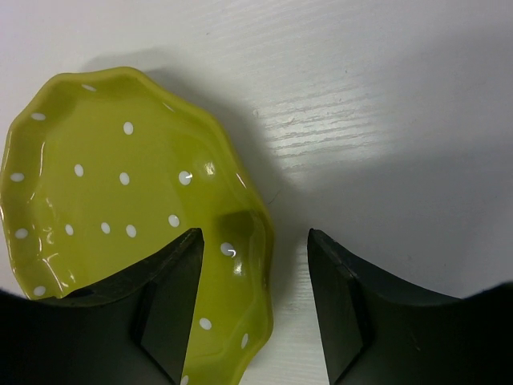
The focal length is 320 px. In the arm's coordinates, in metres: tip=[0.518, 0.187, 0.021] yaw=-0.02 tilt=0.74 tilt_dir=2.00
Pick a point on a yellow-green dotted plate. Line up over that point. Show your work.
Yellow-green dotted plate: at (116, 166)
Going straight down, the gripper lands at: (255, 233)
Error right in the picture ≈ -0.086 m
Error up in the picture ≈ 0.029 m
Picture right, in the arm's axes = (cos(yaw), sin(yaw)) = (cos(-0.02), sin(-0.02)) = (1.000, -0.020)
Picture up, in the arm's axes = (-sin(yaw), cos(yaw)) = (0.020, 1.000)
Move = error right * picture right + error up * picture up = -0.086 * (1.000, -0.020) + 0.029 * (0.020, 1.000) = (-0.085, 0.031) m
Target = tip + move = (0.518, 0.187) + (-0.085, 0.031) = (0.433, 0.218) m
Length of the move = sqrt((-0.085)^2 + 0.031^2) = 0.090 m
Lined up to begin with (within 0.02 m)? 0.090 >= 0.02, so no
